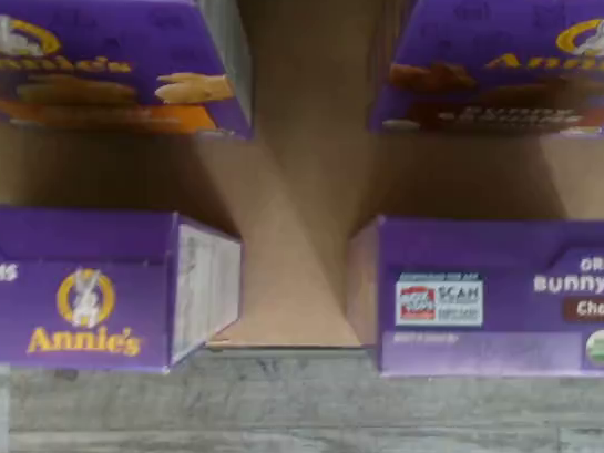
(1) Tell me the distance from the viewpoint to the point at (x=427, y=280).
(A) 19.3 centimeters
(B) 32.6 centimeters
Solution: (A)
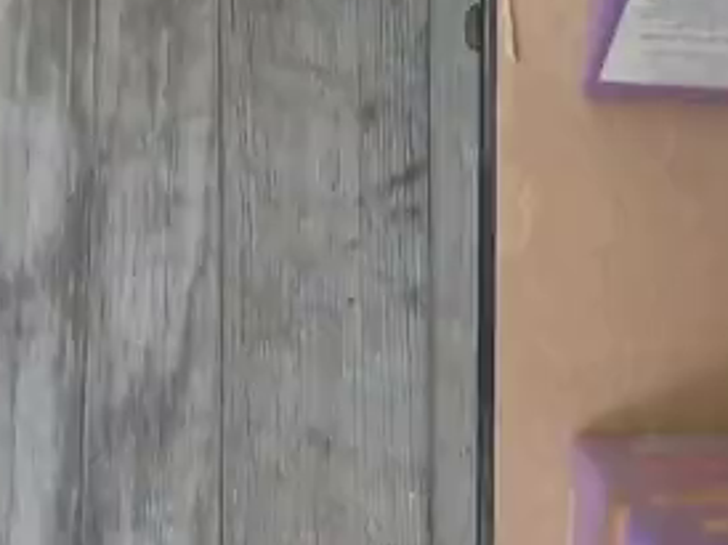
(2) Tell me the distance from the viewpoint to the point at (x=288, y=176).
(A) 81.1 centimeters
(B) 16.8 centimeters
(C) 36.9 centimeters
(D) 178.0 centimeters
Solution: (C)
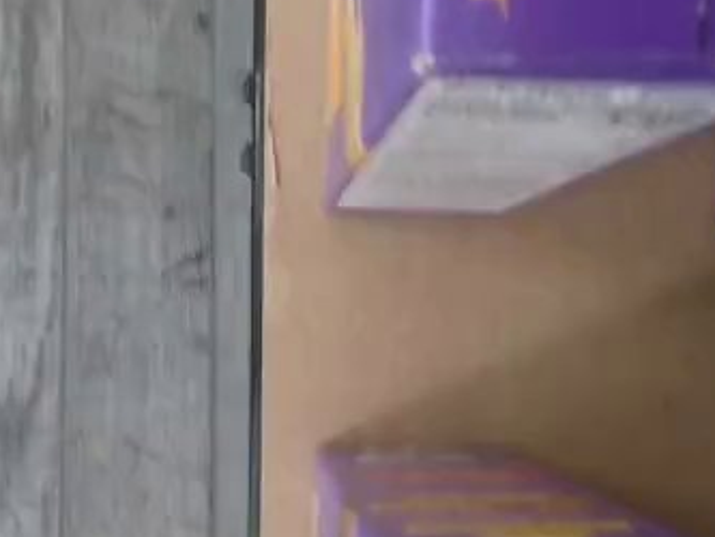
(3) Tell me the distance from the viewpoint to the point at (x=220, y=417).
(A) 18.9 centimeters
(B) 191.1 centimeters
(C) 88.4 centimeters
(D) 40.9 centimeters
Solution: (D)
